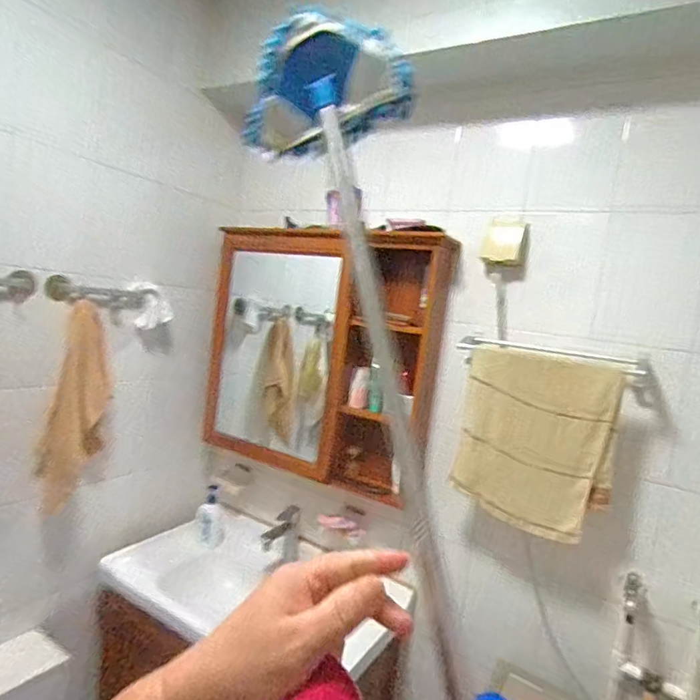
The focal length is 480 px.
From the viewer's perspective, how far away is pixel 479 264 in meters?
1.349

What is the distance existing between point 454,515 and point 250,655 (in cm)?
123.0

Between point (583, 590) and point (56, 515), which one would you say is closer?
point (583, 590)

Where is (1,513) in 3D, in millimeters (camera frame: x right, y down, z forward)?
(-957, 450, 1318)

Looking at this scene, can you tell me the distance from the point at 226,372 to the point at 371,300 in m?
0.857

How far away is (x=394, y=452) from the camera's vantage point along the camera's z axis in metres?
1.503

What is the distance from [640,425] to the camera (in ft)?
3.848

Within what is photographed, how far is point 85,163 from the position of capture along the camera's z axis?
133.5cm

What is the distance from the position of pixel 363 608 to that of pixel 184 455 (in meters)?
1.661

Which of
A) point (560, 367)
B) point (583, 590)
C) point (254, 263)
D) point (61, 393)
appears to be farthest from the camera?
point (254, 263)

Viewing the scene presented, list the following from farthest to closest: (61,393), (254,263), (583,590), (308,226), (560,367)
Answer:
1. (254,263)
2. (308,226)
3. (61,393)
4. (583,590)
5. (560,367)

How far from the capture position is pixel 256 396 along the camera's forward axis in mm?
2178

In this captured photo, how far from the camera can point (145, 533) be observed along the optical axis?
170.0cm

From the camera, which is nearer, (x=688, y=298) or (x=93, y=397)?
(x=688, y=298)

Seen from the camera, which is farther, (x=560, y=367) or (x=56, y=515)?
(x=56, y=515)

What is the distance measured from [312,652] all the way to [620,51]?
156.1cm

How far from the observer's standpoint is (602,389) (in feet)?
3.538

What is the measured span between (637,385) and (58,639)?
1802 millimetres

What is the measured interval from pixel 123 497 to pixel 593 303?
5.212ft

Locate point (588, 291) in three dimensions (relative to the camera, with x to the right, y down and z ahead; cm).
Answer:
(61.8, -15.2, 124.6)

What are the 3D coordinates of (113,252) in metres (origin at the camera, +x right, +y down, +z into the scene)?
(-0.753, -0.310, 1.532)

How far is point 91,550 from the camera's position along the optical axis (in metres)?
1.573

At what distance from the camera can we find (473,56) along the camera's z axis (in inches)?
52.20
